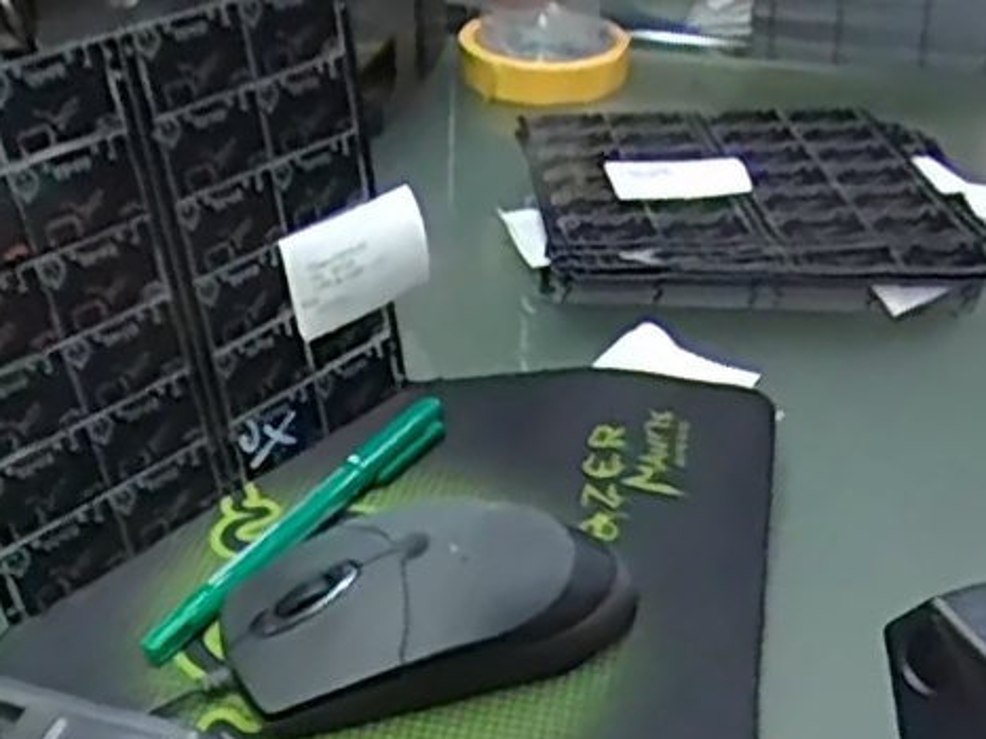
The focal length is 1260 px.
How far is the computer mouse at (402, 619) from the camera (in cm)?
33.6
